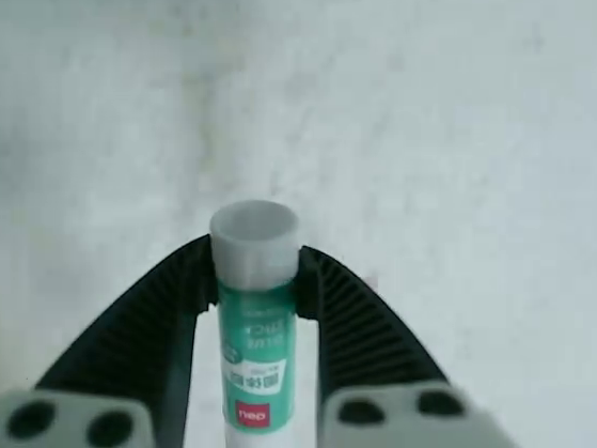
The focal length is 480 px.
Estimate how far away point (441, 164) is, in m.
0.24
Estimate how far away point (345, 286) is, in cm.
11.9
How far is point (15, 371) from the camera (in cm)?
20.9
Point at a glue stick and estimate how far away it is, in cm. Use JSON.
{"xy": [253, 233], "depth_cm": 12.4}
